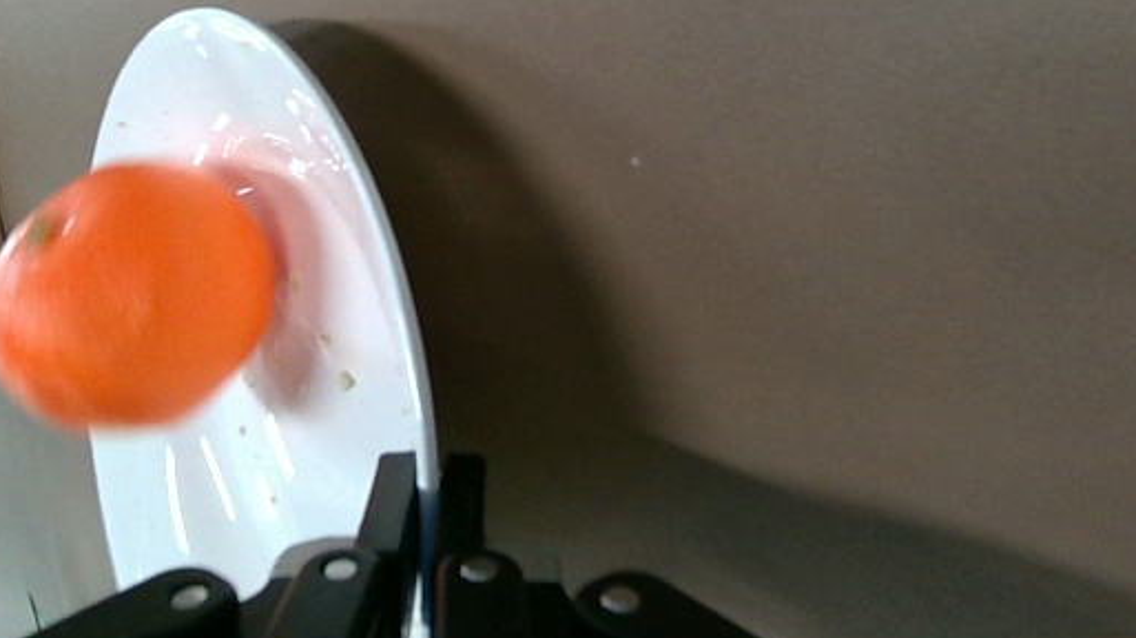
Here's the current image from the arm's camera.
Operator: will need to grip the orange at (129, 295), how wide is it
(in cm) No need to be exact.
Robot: It measures about 7 cm.
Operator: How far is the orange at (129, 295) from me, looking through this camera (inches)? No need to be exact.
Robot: Roughly 8 in from the viewpoint.
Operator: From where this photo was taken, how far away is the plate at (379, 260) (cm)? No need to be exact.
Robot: Depth: 15 cm.
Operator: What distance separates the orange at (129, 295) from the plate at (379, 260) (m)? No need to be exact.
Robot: ~0.08 m
